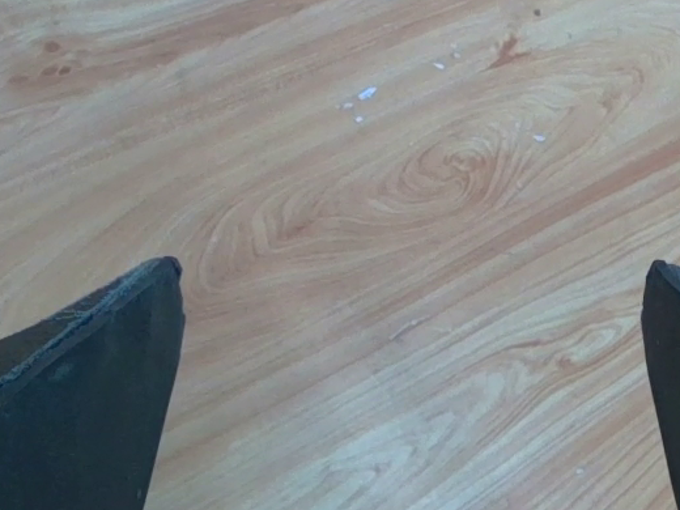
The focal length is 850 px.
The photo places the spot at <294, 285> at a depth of 32 centimeters.
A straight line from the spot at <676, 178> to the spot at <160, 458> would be 25 centimeters long.
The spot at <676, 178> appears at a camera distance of 38 centimeters.
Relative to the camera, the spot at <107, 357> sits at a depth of 12 centimeters.
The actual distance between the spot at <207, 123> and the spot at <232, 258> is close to 6 centimeters.
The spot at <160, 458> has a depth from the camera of 29 centimeters.
